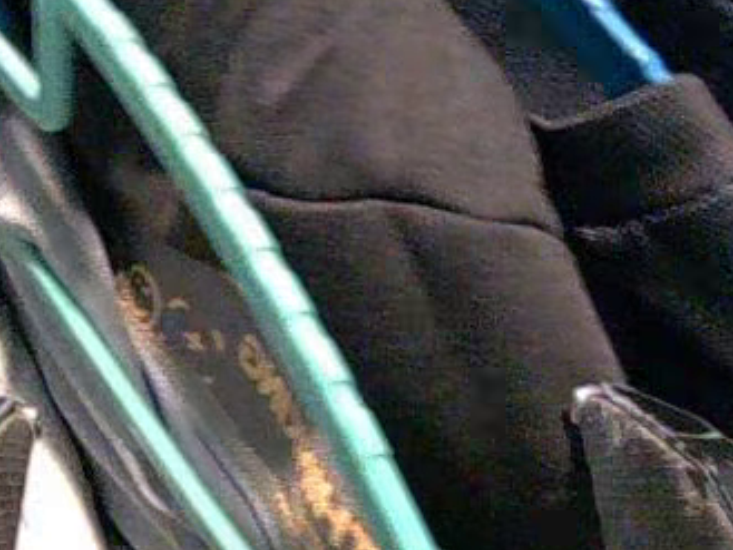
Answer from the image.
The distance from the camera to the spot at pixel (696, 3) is 153 millimetres.
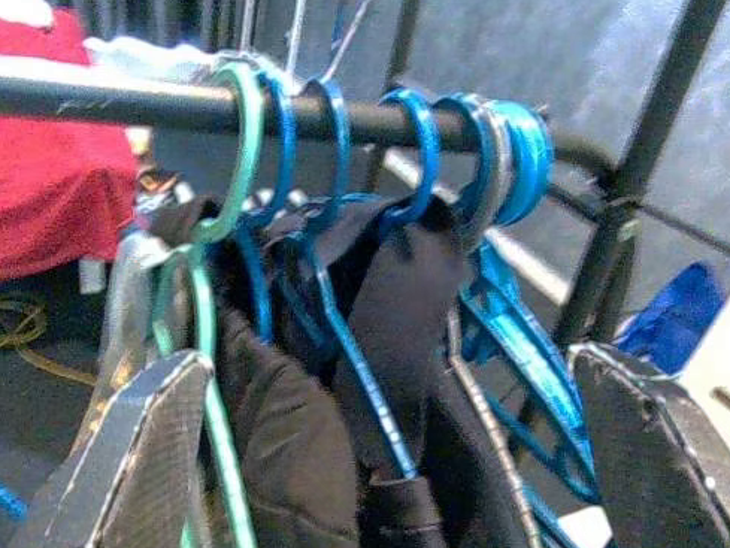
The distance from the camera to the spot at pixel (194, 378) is 105 millimetres.
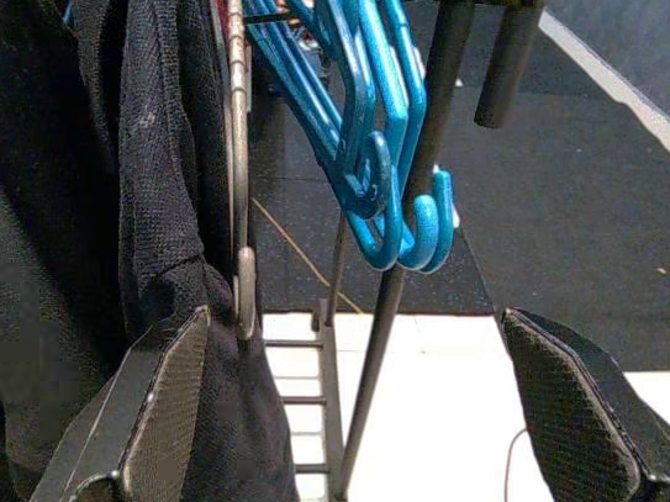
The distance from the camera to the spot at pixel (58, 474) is 65 millimetres.
